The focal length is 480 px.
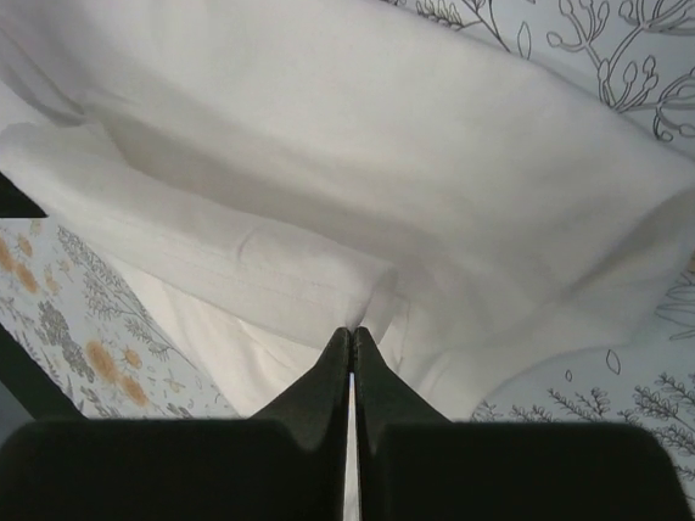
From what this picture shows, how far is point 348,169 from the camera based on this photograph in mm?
201

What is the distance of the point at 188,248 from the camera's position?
0.172m

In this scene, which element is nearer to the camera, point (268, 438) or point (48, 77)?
point (268, 438)

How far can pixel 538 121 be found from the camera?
157 millimetres

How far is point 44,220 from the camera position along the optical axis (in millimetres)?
370

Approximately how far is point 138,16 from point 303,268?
17.1 centimetres

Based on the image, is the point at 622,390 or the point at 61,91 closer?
the point at 622,390

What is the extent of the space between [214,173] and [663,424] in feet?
0.725

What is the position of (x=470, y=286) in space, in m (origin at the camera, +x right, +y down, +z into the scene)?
(0.050, 0.011, 0.192)

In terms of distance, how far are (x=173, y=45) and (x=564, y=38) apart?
0.174 metres

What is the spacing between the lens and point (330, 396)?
0.090 m

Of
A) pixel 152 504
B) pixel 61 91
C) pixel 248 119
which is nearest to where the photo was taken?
pixel 152 504

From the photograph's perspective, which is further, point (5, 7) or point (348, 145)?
point (5, 7)

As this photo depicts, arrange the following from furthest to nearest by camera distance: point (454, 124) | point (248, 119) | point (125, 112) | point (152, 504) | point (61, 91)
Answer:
1. point (61, 91)
2. point (125, 112)
3. point (248, 119)
4. point (454, 124)
5. point (152, 504)

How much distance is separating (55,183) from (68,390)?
1.190ft

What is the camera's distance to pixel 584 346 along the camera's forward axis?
17.5cm

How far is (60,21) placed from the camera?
272mm

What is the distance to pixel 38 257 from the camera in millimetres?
400

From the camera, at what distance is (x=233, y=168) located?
0.235 m

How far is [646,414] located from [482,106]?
0.417 feet

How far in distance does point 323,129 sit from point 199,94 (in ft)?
0.234

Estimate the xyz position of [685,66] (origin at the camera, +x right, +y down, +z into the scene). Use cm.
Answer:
(9.4, -5.4, 13.2)

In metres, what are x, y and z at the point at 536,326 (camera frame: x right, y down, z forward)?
(0.073, 0.026, 0.183)
